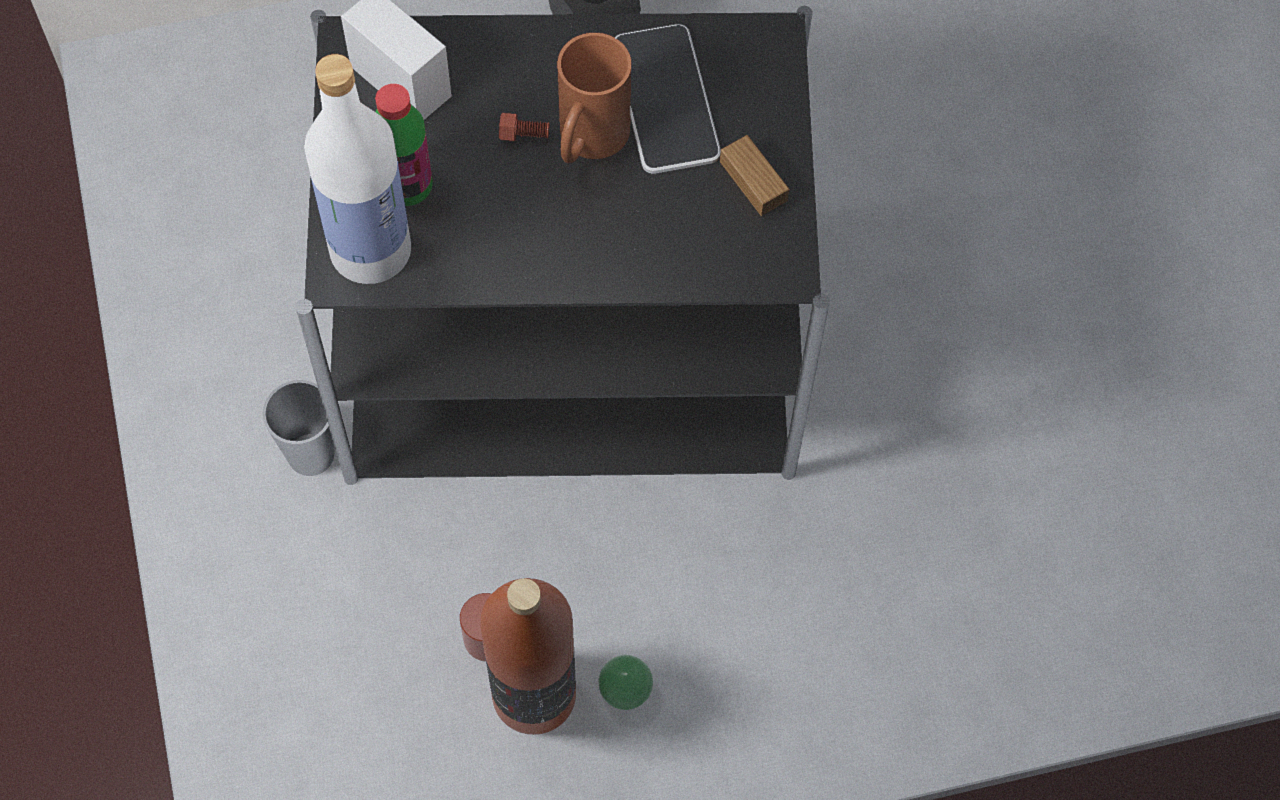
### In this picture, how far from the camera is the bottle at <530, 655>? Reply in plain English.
Maybe 2.09 m.

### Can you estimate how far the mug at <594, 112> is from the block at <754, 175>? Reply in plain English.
Close to 0.16 m.

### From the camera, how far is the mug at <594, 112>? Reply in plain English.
2.04 m or so.

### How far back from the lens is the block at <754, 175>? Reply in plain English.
It's about 2.09 m away.

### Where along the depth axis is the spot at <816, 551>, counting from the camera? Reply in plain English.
Around 2.40 m.

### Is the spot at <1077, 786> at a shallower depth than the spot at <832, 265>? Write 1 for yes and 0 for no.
0

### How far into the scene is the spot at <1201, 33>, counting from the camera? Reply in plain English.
2.68 m.

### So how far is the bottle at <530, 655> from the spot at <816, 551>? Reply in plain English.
Roughly 0.43 m.

